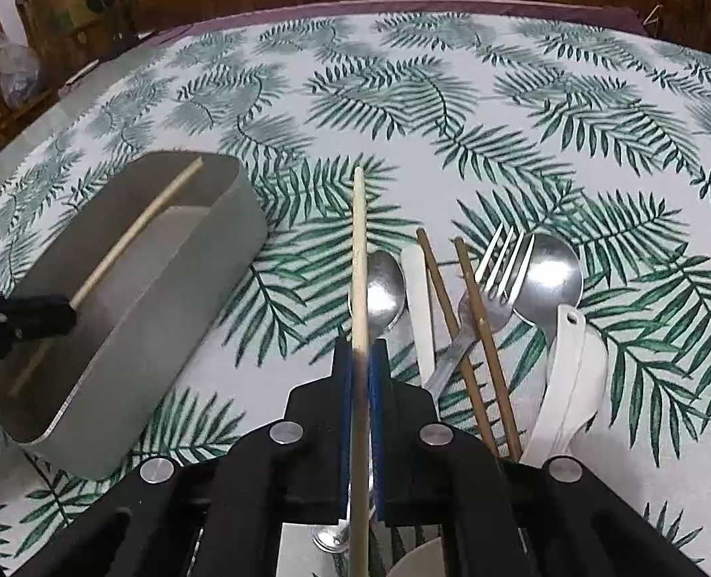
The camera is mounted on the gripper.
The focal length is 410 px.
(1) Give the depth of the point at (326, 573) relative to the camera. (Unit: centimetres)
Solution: 14.0 cm from the camera.
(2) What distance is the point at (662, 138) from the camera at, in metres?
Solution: Approximately 0.265 m.
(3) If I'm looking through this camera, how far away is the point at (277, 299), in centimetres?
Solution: The point at (277, 299) sits about 23.2 cm away.
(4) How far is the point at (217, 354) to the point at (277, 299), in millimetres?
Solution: I'd say 47 mm.
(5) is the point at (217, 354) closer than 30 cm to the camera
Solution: Yes.
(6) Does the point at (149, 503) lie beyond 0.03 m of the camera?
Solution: Yes.
